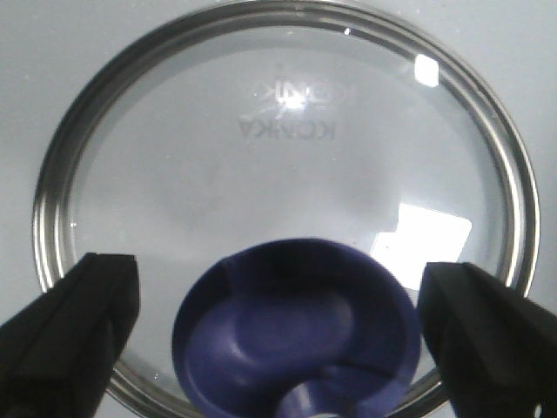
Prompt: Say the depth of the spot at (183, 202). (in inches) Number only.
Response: 6.1

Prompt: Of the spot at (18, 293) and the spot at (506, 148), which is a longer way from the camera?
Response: spot at (18, 293)

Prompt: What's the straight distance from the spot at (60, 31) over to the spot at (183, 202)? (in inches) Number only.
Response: 2.7

